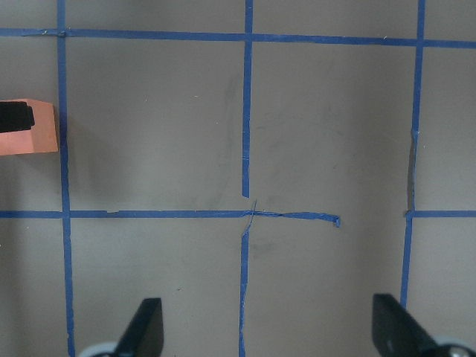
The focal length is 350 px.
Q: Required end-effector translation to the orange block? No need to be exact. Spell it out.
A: Left twenty-five centimetres / up eight centimetres / forward twenty-six centimetres
